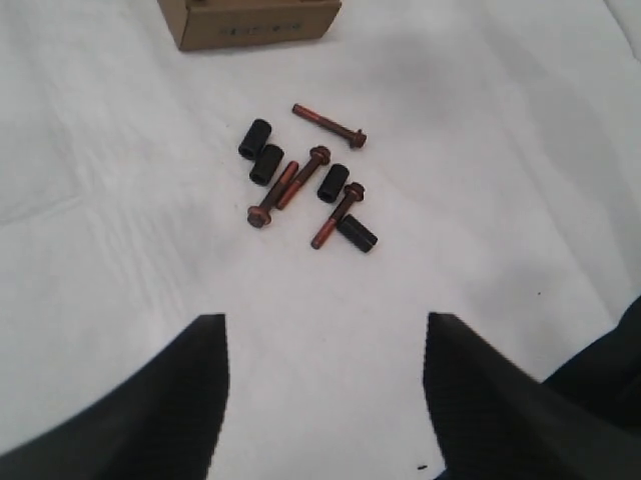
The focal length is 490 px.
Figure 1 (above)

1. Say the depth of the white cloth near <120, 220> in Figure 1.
approximately 35.9 cm
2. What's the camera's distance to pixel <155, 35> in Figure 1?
approximately 42.5 cm
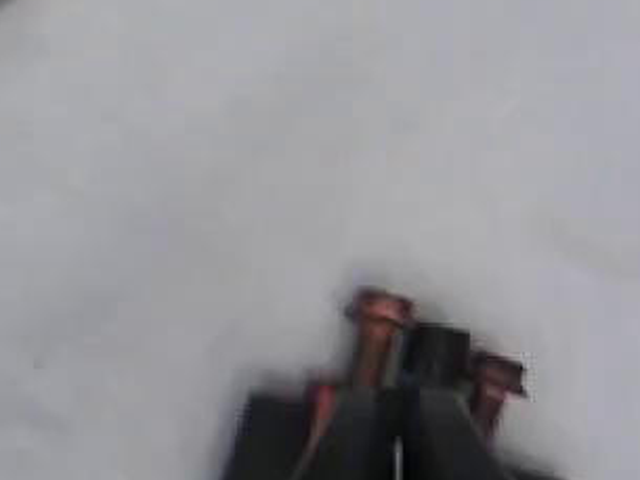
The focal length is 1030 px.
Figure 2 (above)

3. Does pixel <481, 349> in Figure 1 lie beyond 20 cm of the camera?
no
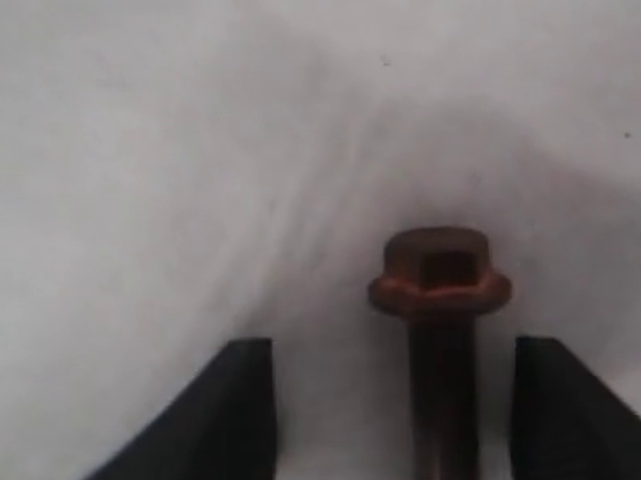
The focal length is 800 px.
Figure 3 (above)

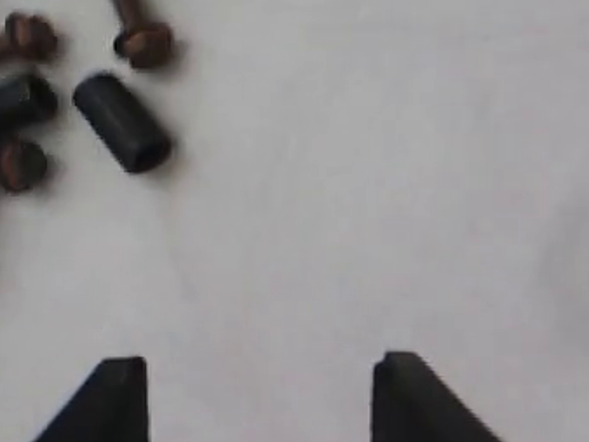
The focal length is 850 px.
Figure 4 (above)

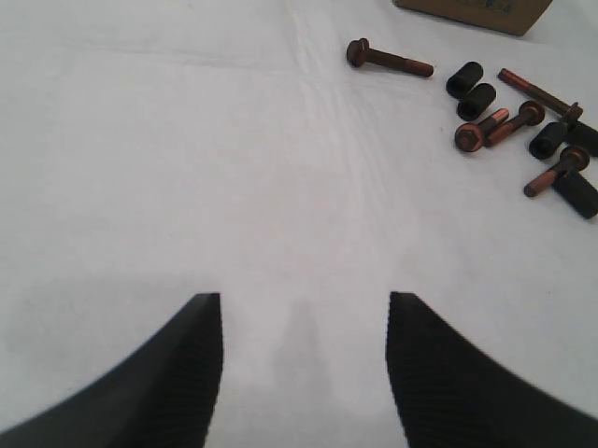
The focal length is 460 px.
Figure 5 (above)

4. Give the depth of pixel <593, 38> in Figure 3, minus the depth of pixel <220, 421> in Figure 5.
-5.8 cm
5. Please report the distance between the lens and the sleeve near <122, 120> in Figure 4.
approximately 26.5 cm
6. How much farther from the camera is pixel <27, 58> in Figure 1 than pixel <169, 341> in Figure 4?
11.4 cm
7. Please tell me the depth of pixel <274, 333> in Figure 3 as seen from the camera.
approximately 12.5 cm
